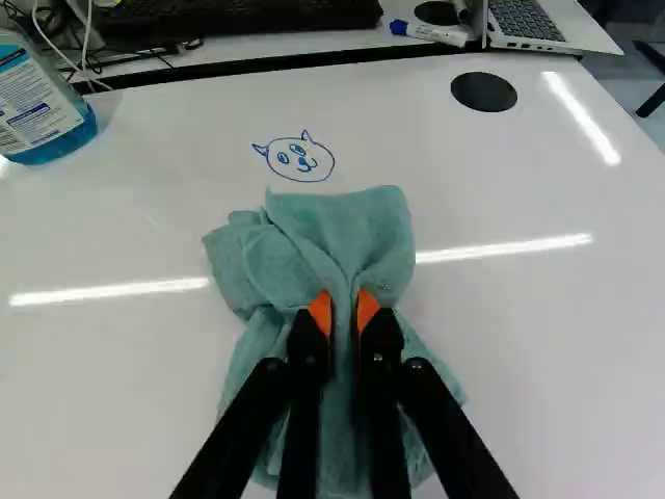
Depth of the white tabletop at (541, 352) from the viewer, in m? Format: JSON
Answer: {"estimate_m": 0.200}
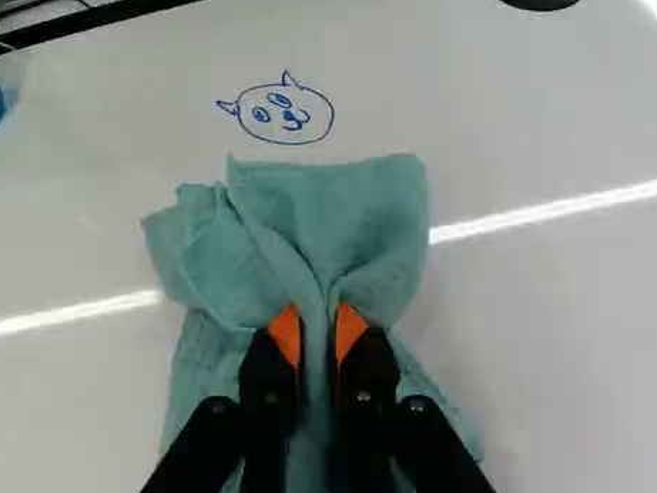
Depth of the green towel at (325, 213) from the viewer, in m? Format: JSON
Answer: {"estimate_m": 0.178}
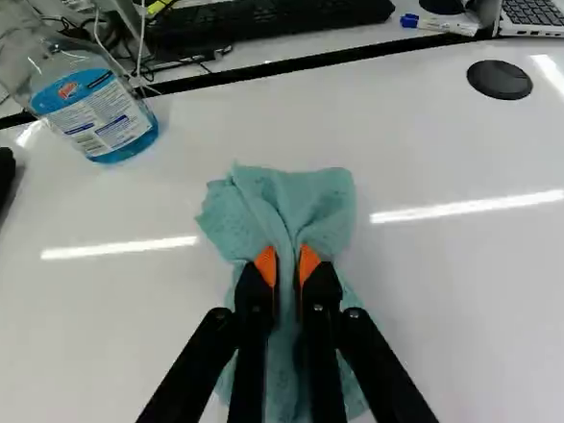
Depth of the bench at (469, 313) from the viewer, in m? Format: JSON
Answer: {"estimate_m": 0.209}
